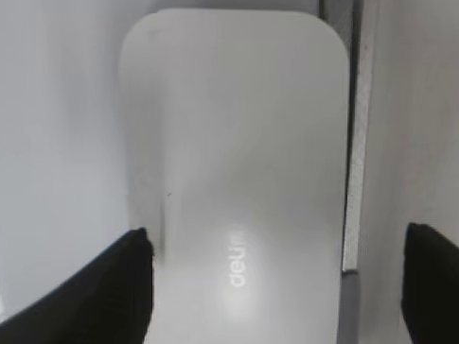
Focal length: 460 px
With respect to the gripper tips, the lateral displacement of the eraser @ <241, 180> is 1.0 centimetres to the left.
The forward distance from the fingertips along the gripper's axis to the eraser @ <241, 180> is 2.2 centimetres.
